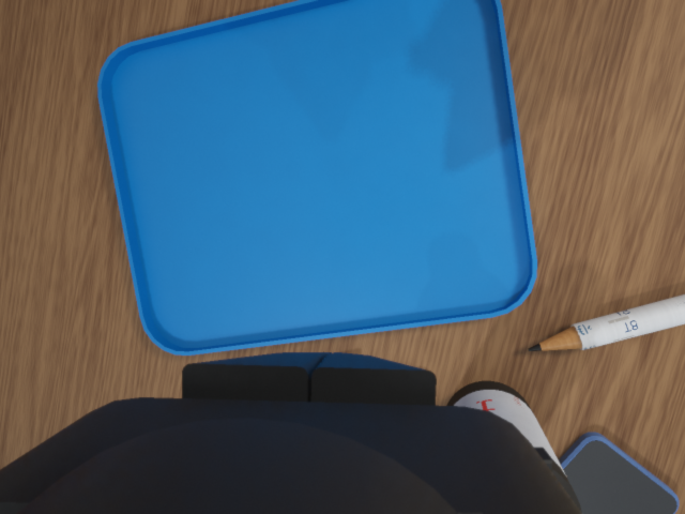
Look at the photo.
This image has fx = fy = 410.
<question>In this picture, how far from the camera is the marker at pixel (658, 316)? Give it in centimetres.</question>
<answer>~22.0 centimetres</answer>
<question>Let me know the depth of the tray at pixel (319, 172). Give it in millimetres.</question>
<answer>~271 millimetres</answer>
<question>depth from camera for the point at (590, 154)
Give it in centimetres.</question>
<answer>~23.6 centimetres</answer>
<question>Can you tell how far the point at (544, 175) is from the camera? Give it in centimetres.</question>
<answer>~24.3 centimetres</answer>
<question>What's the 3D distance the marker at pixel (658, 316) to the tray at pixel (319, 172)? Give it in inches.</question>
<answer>~8.7 inches</answer>
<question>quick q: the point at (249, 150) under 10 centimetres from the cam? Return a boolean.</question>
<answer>false</answer>
